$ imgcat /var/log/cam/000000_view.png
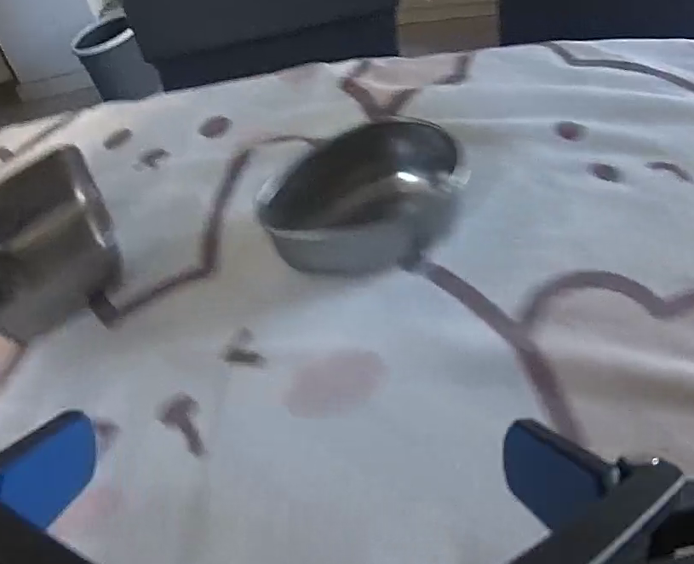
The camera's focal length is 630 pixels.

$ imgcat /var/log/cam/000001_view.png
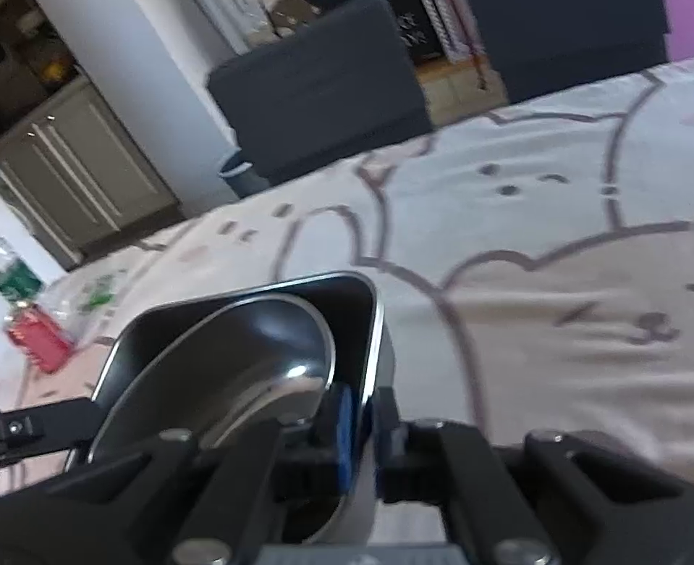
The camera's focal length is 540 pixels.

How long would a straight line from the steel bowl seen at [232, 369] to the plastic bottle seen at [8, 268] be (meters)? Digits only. 0.641
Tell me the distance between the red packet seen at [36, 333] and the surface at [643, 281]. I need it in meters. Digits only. 0.681
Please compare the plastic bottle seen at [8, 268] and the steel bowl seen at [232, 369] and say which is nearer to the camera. steel bowl
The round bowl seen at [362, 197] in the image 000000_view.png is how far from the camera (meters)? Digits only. 0.376
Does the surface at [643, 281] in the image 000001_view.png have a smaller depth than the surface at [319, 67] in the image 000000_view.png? yes
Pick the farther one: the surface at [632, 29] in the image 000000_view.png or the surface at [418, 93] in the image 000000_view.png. surface at [632, 29] in the image 000000_view.png
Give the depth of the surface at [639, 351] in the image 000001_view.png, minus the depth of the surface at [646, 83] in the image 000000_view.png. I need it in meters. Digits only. -0.103
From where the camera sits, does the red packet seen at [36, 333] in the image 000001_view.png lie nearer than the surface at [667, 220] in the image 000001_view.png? no
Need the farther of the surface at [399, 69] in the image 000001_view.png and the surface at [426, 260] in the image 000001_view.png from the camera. surface at [399, 69] in the image 000001_view.png
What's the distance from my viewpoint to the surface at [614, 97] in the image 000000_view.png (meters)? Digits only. 0.412
